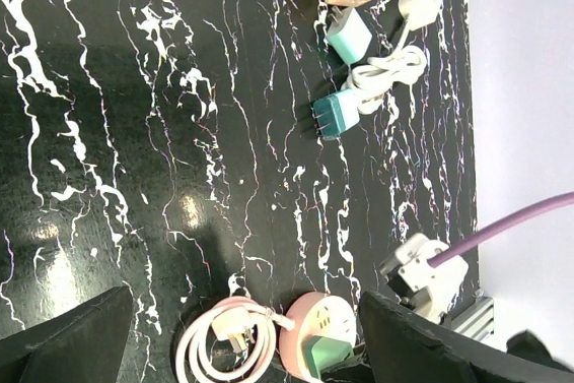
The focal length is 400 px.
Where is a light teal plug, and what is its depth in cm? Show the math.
Pixel: (349, 36)
Opposite edges: (332, 46), (363, 21)
Span in pixels = sqrt((363 - 332)**2 + (46 - 21)**2) = 40 px
Physical span ~ 4.5 cm
Depth = focal length * physical span / span in pixels = 400 * 4.5 / 40 = 45.0 cm
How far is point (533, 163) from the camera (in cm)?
68.7
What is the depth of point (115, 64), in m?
0.30
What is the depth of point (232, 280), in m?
0.39
